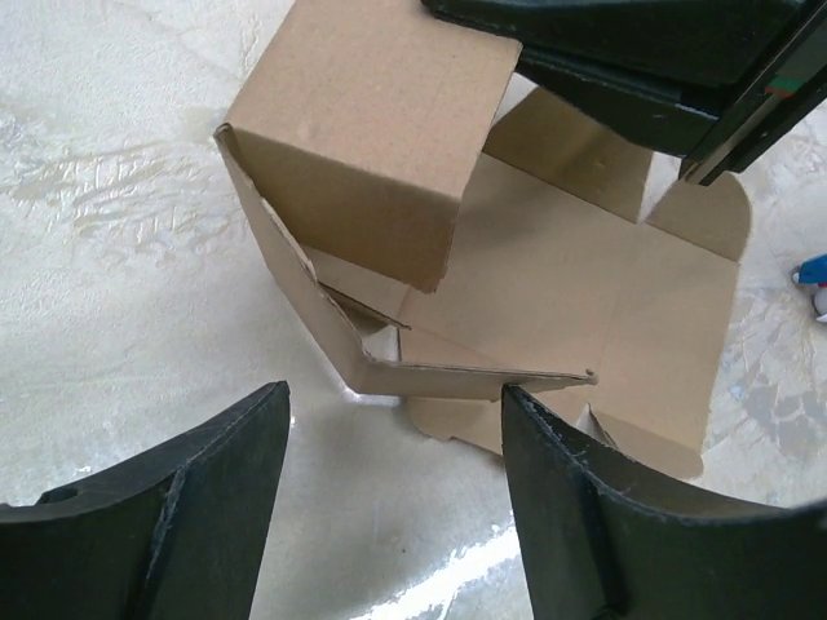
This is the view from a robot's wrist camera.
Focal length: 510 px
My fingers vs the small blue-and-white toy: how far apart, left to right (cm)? 23.6 cm to the right.
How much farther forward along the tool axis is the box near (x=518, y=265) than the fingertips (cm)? About 10.5 cm.
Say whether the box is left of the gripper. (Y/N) N.
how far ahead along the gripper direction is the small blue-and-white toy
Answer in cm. About 13.1 cm.
